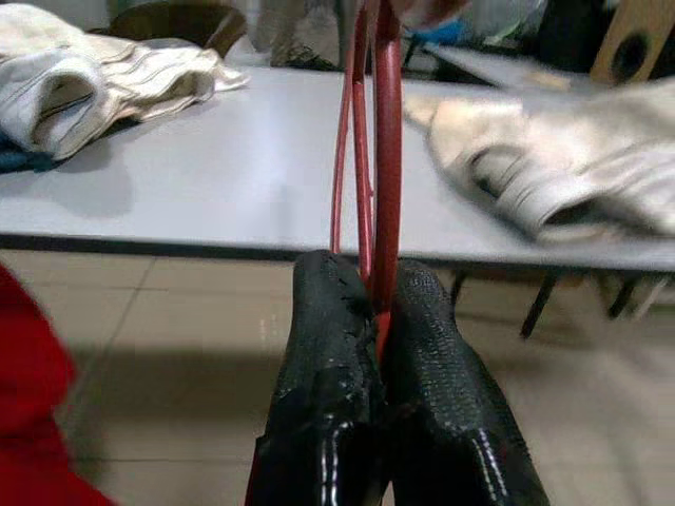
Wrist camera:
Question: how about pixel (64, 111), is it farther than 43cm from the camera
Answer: No.

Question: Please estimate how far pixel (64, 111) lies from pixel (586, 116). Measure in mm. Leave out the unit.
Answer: 552

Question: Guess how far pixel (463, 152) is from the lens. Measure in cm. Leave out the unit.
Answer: 40.4

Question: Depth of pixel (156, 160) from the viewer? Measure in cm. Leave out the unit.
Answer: 40.6

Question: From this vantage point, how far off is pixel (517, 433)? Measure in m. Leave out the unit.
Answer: 0.058

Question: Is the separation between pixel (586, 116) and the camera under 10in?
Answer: No.

